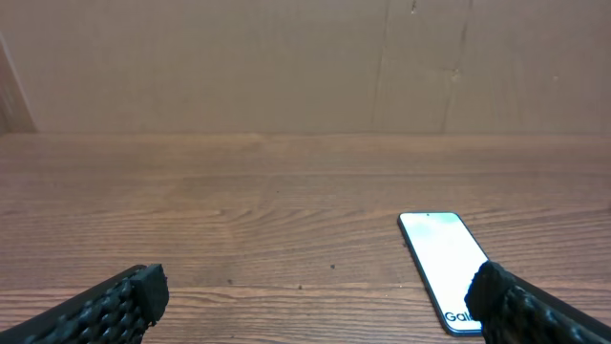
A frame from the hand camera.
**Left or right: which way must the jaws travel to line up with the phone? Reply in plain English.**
Pretty sure it's right.

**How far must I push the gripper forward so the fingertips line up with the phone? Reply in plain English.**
Around 18.2 cm to go.

